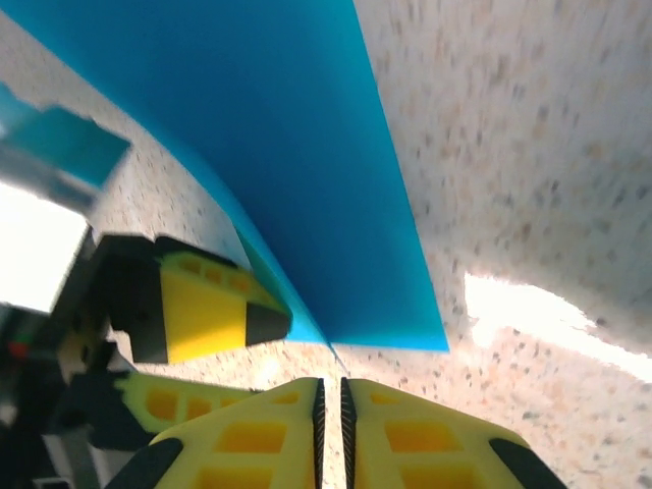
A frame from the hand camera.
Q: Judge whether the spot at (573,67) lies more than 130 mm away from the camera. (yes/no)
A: No
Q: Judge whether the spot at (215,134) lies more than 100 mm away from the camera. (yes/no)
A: Yes
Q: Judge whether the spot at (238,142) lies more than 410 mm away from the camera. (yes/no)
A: No
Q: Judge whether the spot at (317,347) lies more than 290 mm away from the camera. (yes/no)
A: No
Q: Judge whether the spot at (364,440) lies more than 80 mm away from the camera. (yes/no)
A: No
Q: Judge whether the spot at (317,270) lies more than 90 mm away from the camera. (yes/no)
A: Yes
